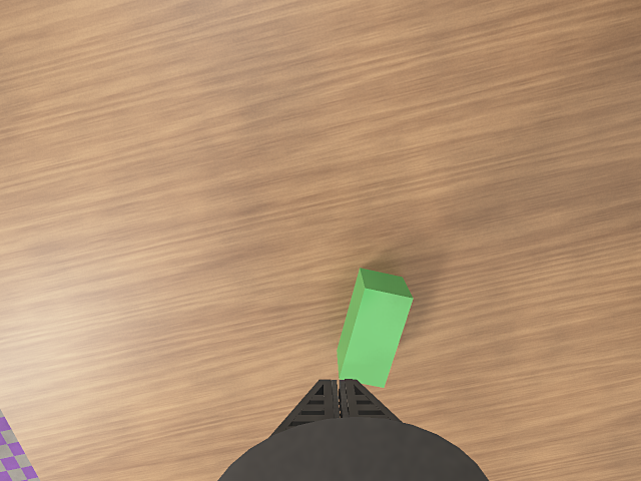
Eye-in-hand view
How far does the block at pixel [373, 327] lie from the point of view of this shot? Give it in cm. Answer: about 21.2 centimeters
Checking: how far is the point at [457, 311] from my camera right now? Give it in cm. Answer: about 24.0 centimeters
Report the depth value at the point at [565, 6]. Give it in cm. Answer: about 19.4 centimeters
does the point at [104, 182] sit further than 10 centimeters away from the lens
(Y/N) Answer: Y
